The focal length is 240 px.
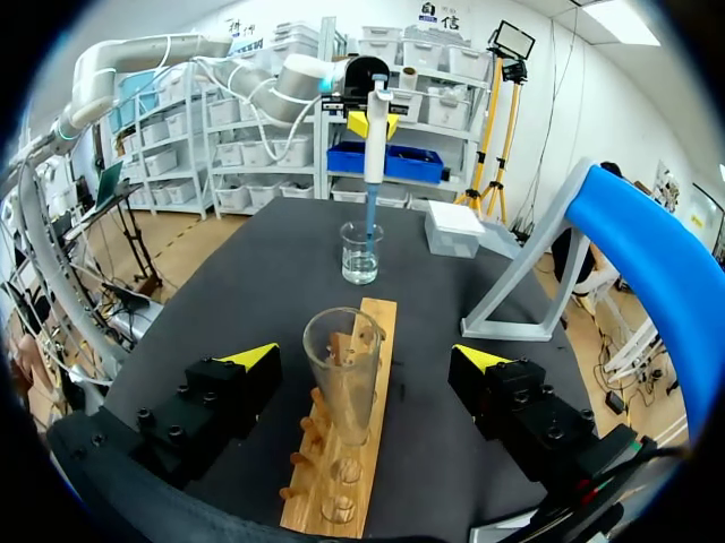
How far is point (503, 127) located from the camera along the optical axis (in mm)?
1660

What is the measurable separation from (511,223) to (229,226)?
2899 millimetres

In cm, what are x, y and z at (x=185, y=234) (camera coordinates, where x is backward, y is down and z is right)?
(-187.1, -29.3, -181.6)

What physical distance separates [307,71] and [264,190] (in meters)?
1.764

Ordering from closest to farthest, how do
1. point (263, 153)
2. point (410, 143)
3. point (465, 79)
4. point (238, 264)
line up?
point (238, 264) < point (465, 79) < point (263, 153) < point (410, 143)

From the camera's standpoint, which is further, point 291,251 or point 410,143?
point 410,143

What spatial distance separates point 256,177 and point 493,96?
2.159 m

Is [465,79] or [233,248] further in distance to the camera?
[465,79]

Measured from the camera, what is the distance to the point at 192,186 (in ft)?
7.316

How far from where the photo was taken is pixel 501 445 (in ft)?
0.576

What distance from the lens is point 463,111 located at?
1.295 metres

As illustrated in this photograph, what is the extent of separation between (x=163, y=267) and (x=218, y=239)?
58.2cm

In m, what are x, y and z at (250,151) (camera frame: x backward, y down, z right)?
(-1.680, -0.952, -0.977)

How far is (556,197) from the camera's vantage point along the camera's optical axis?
184 mm

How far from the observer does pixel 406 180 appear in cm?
164.3

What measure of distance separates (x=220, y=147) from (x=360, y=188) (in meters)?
1.412

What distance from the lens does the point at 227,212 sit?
6.897 feet

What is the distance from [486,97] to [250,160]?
1940 mm

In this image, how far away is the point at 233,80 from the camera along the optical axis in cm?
38.7

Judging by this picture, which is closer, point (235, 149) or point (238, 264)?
point (238, 264)

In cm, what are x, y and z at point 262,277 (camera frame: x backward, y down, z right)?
(-37.9, 2.3, -17.8)

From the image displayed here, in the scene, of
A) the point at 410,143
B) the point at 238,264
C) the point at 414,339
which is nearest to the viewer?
the point at 414,339

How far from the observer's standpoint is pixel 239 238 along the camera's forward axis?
47.5 centimetres
